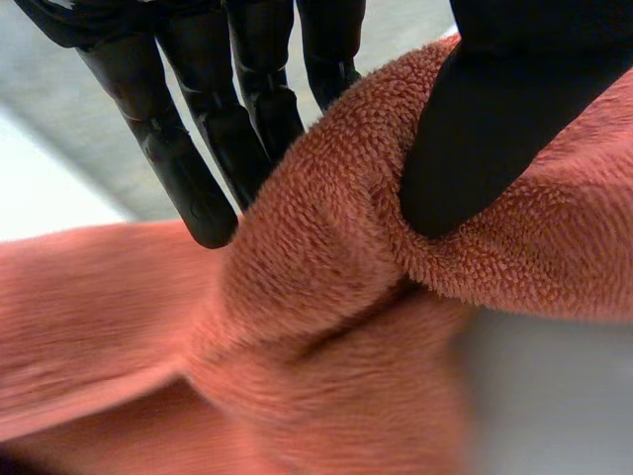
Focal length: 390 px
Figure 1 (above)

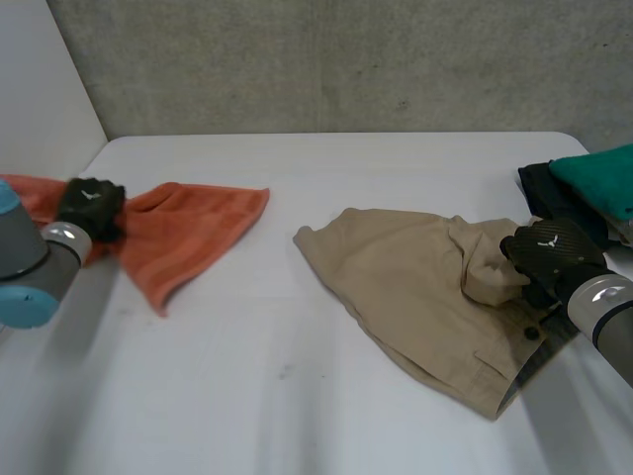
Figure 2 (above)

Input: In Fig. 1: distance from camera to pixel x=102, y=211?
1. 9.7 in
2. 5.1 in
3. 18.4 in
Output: 3.
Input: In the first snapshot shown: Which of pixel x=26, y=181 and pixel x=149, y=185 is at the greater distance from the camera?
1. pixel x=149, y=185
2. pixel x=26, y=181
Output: 1.
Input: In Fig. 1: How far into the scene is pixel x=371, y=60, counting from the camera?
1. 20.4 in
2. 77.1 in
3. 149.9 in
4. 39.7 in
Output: 1.
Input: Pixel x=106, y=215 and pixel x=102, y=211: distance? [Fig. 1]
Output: 0.3 in
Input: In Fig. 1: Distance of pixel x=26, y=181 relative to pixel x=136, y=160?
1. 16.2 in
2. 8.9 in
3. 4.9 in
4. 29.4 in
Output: 3.
